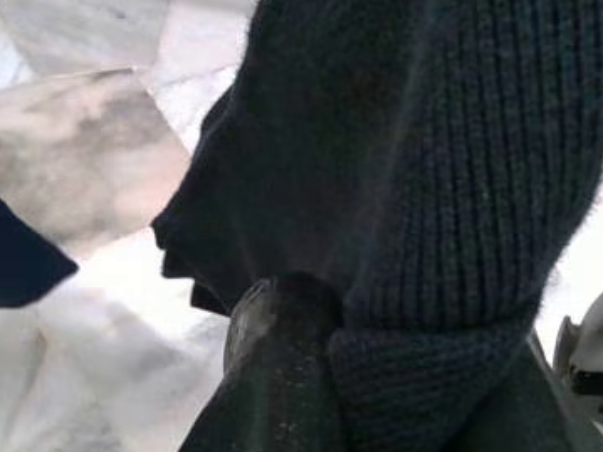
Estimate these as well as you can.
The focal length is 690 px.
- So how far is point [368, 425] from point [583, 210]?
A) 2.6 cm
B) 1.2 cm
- A) 2.6 cm
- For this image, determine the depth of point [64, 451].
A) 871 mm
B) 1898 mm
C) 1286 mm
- A) 871 mm
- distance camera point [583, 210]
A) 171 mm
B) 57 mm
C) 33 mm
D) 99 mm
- B) 57 mm
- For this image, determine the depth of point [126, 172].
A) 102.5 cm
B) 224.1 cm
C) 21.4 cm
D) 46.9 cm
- A) 102.5 cm
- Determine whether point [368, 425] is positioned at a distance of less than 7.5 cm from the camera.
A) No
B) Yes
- B) Yes
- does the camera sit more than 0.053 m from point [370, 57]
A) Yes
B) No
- A) Yes
